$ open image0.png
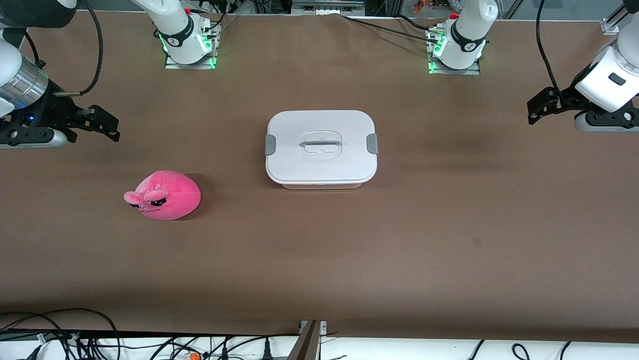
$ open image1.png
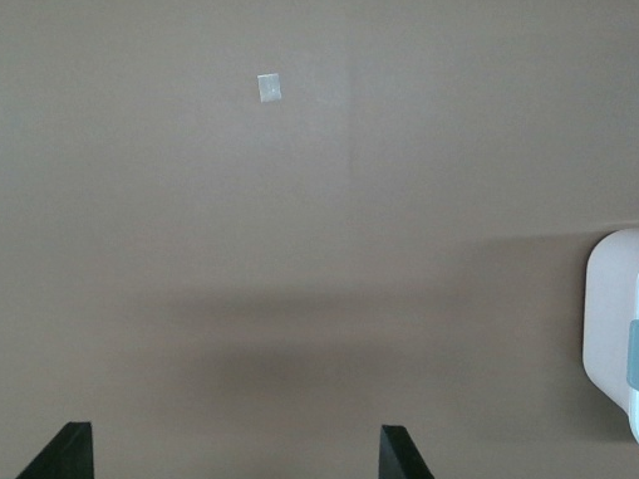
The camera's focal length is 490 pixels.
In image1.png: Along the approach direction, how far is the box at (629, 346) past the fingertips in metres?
about 0.275 meters
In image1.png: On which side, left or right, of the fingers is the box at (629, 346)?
right
